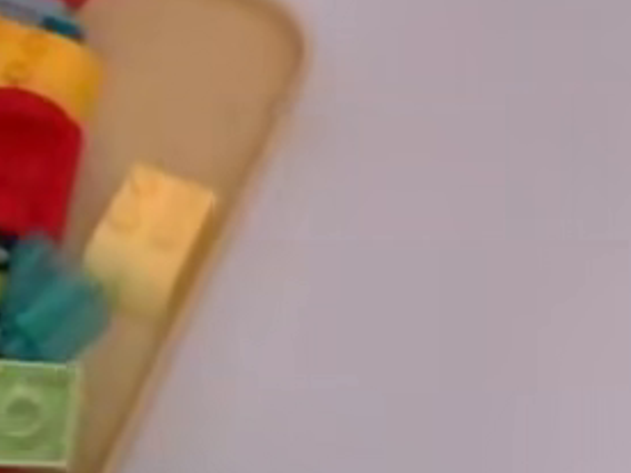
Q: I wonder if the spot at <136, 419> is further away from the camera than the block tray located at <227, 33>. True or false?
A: false
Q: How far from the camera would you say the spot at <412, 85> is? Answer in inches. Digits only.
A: 15.4
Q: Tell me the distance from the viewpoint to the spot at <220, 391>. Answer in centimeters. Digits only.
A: 31.3
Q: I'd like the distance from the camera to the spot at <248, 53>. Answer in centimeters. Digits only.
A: 38.5
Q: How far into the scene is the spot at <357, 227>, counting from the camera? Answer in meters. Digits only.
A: 0.353
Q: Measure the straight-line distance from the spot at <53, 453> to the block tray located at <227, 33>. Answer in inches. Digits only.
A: 7.8
